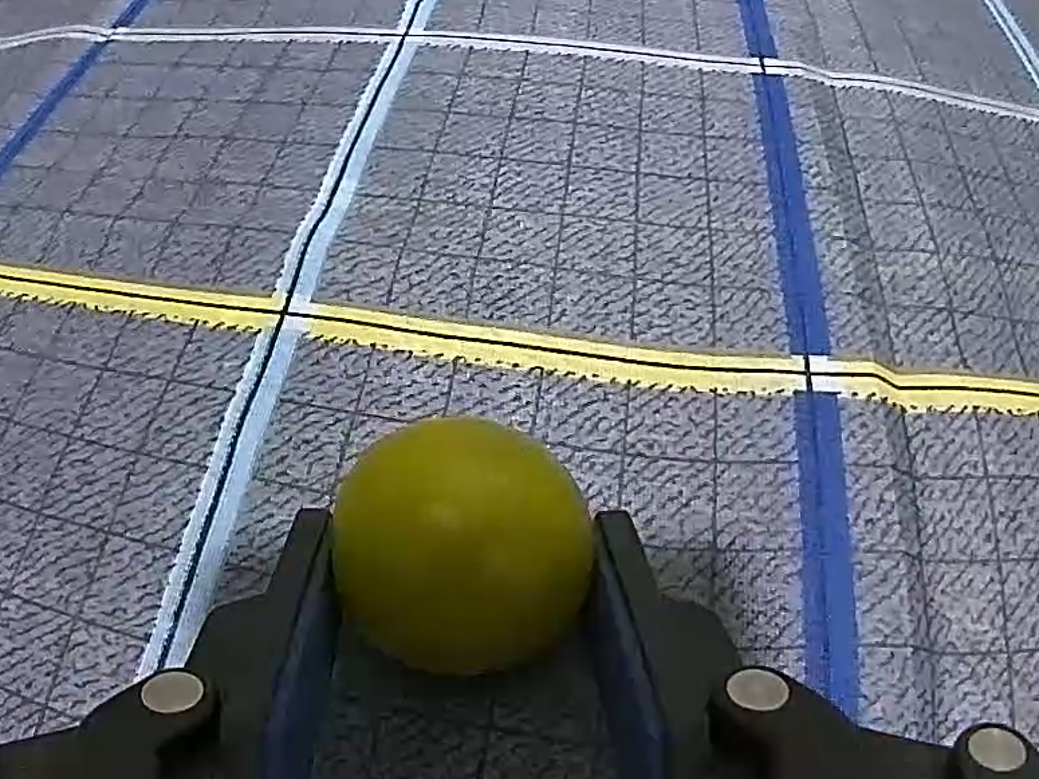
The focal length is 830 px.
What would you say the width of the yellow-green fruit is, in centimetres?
3.3 cm
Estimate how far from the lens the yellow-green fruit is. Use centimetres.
9.7 cm
